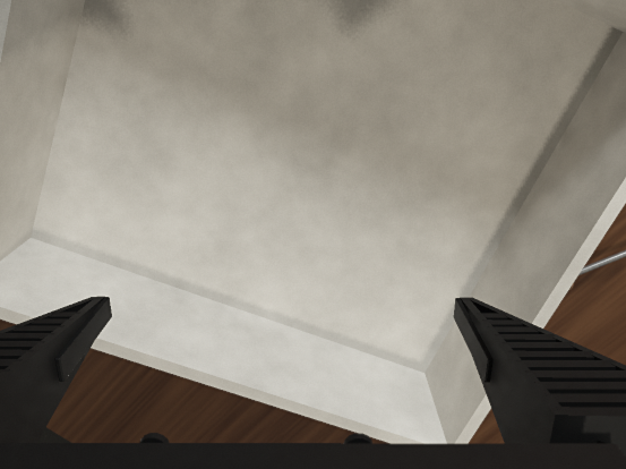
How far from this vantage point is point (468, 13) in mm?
305

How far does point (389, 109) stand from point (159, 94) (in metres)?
0.145

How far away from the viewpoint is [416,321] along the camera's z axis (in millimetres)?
386

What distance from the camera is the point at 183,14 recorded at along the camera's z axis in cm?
30.5

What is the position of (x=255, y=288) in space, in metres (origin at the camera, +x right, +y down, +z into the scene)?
(-0.042, 0.039, 0.376)

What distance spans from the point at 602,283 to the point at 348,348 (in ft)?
0.631

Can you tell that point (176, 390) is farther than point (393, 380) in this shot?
Yes

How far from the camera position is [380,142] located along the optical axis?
33.5 cm

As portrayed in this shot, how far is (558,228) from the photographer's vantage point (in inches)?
11.90

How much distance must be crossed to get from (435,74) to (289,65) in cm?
9.0

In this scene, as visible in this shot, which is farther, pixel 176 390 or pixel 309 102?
pixel 176 390

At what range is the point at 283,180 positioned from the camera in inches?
13.56

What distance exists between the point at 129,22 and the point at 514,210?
0.898 ft

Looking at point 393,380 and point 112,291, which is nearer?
point 112,291

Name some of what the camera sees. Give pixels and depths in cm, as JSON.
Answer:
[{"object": "bin", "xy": [309, 159], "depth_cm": 33.9}]

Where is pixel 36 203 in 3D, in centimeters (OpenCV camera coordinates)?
(-18.4, -2.1, 34.8)

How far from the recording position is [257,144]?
335 mm

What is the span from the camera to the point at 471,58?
1.032 feet
